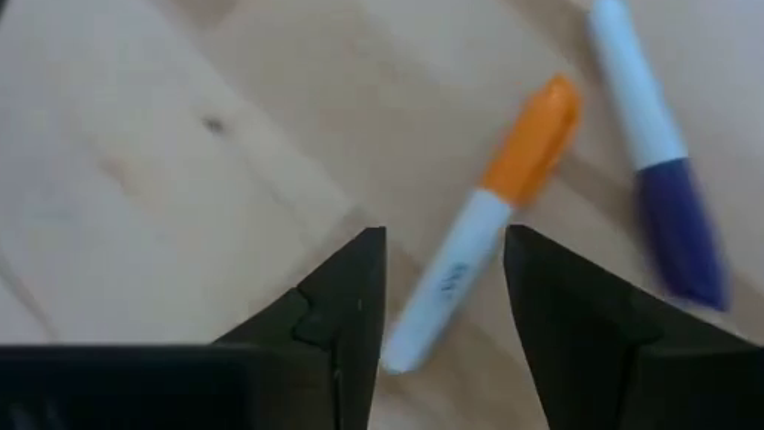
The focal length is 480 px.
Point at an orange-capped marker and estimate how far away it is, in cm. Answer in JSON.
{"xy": [543, 131], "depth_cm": 12.8}
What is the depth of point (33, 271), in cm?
14.5
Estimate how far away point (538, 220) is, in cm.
13.3
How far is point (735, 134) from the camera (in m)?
0.132
